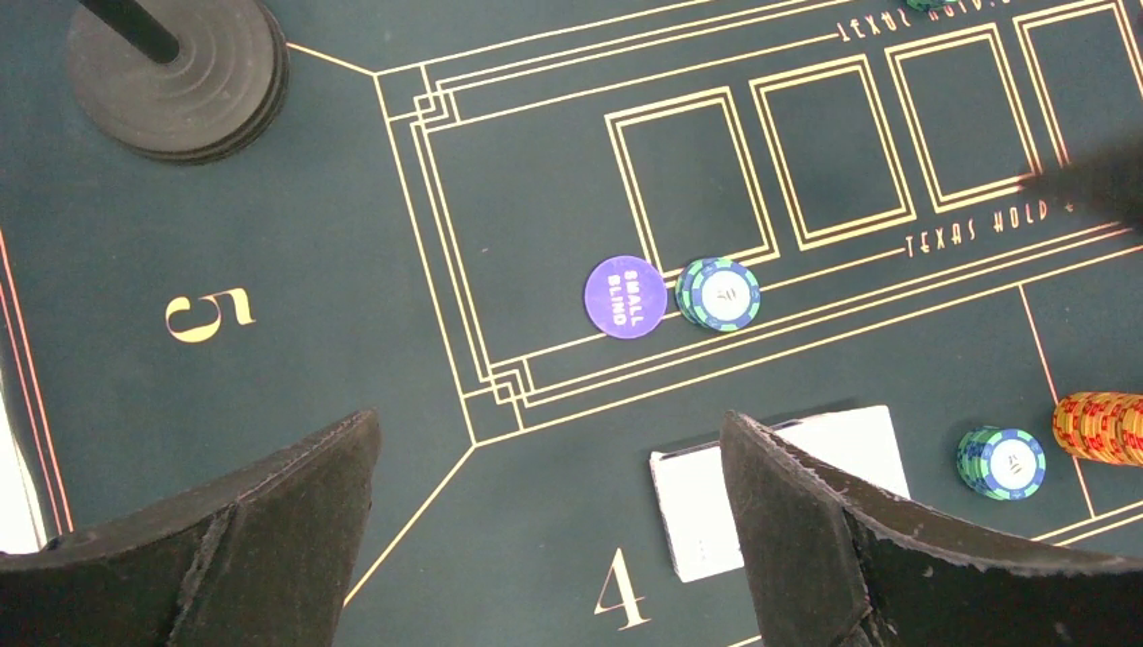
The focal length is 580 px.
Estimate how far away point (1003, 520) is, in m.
0.34
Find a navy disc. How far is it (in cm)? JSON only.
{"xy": [627, 293], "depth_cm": 33.1}
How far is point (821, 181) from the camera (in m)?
0.35
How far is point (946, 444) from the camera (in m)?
0.34
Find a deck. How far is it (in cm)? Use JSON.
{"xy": [700, 515], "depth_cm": 31.1}
